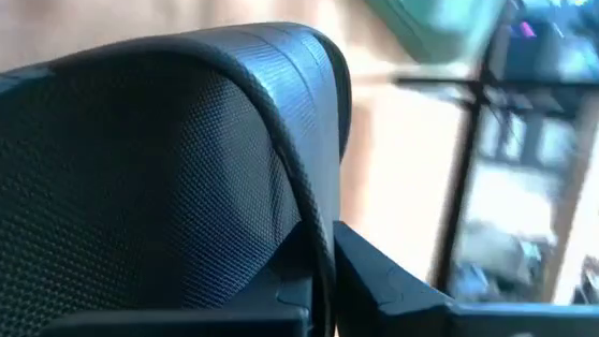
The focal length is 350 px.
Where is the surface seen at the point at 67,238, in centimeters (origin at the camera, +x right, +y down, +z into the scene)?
(-6.3, 1.9, 9.1)

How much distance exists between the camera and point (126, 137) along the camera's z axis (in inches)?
3.79

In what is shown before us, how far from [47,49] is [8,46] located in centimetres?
1.1

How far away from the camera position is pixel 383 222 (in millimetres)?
357

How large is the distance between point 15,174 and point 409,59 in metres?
0.320

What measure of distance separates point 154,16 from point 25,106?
86 mm

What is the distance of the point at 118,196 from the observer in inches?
3.89

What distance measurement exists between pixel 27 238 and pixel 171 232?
37 mm

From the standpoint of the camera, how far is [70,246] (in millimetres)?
92

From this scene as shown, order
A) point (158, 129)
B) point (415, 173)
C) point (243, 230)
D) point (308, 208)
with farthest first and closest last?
point (415, 173)
point (243, 230)
point (158, 129)
point (308, 208)

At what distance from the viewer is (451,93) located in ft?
1.407

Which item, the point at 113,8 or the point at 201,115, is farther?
the point at 113,8

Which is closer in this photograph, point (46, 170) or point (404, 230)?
point (46, 170)

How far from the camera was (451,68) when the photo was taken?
0.410m

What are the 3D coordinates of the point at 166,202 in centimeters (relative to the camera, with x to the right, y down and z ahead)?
(-4.1, 1.1, 10.6)

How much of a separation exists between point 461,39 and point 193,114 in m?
0.286

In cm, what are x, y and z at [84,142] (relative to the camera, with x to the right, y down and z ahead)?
(-5.7, -0.7, 9.1)

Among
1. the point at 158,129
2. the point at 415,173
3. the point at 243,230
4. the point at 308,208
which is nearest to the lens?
the point at 308,208

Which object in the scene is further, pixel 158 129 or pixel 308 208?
pixel 158 129

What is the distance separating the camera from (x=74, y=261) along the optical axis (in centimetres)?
9.3

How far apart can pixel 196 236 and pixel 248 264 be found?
23 millimetres

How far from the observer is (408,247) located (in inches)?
16.56

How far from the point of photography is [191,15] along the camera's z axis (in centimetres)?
16.2
